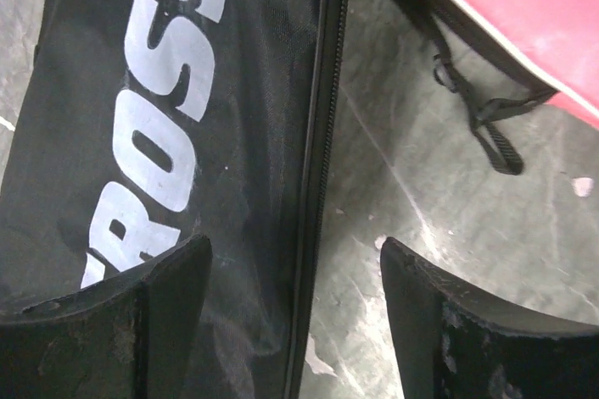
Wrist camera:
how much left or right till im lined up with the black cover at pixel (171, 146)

Left 5.9 cm.

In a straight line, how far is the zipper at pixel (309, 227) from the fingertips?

1.1 cm.

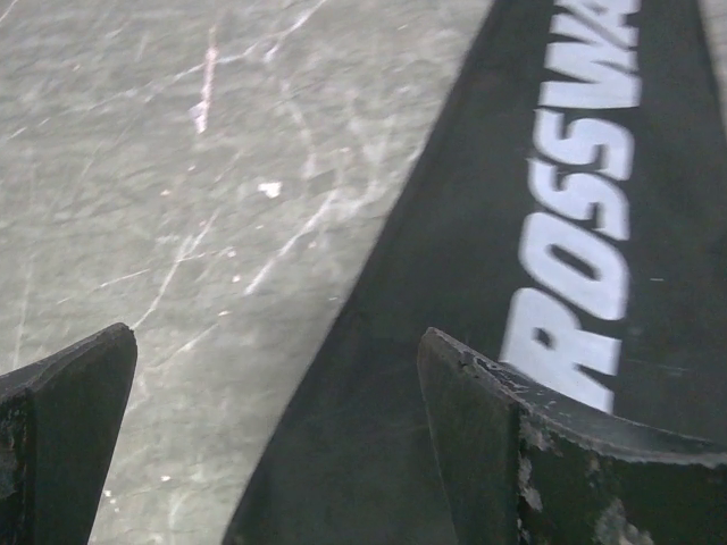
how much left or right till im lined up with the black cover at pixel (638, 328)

Right 16.1 cm.

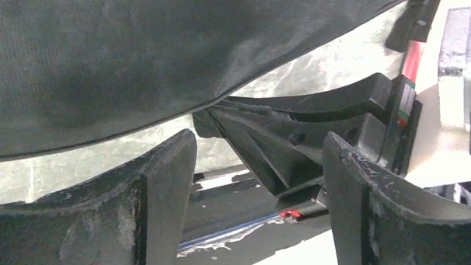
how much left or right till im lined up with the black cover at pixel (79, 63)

Left 8.4 cm.

